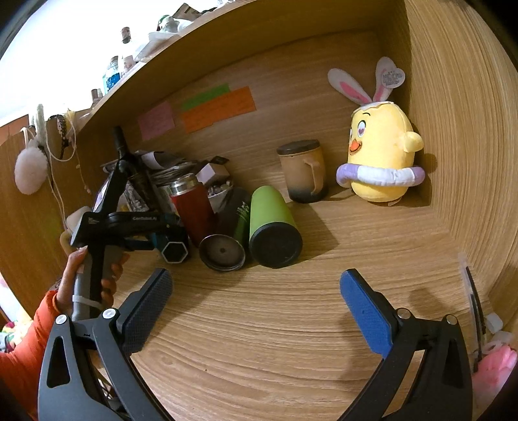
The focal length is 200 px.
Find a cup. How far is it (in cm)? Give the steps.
Position in the image: (275, 240)
Opposite edges: (249, 237), (292, 218)
Apparent size = sqrt((292 - 249)^2 + (237 - 218)^2) = 47 px
Actual size ≈ 5.9 cm
Distance = focal length * actual size / apparent size = 200 * 5.9 / 47 = 25.1 cm
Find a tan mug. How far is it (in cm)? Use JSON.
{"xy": [303, 164], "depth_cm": 35.8}
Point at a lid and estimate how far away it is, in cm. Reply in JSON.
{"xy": [297, 146], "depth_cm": 35.5}
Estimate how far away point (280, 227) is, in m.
0.232
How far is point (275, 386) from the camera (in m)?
0.116
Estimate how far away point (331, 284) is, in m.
0.203
